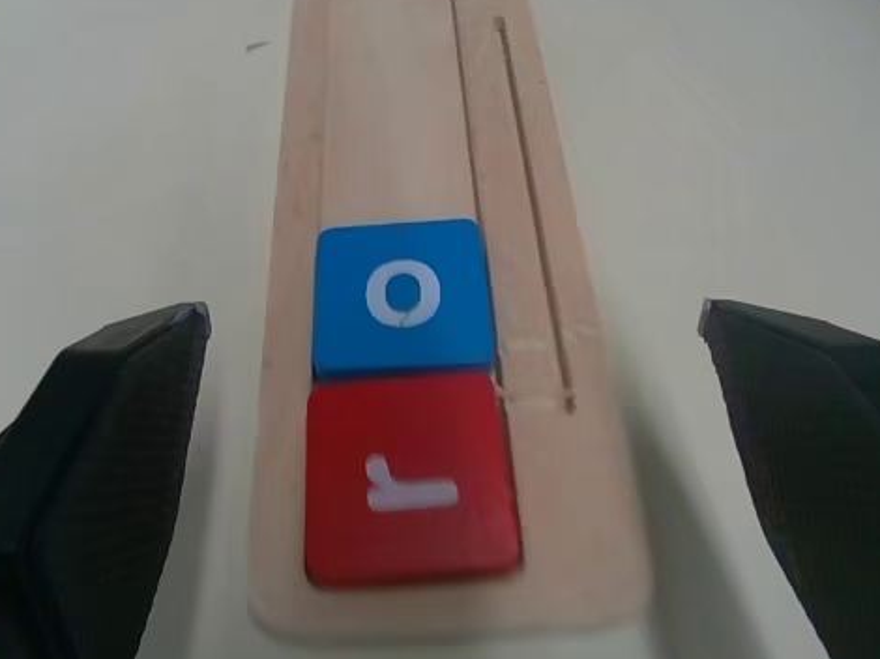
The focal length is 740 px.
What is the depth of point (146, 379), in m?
0.082
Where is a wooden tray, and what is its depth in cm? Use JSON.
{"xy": [420, 117], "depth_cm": 16.7}
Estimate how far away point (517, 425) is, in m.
0.122
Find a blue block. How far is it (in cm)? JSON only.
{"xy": [403, 304], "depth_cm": 13.0}
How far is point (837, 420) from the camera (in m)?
0.074
